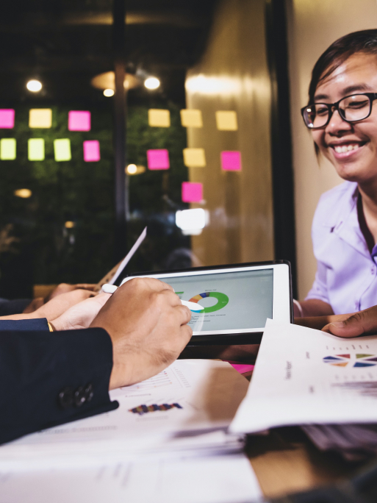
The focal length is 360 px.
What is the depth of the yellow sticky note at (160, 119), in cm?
235.5
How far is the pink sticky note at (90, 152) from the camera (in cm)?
251.2
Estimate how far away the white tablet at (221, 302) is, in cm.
77.3
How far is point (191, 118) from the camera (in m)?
2.38
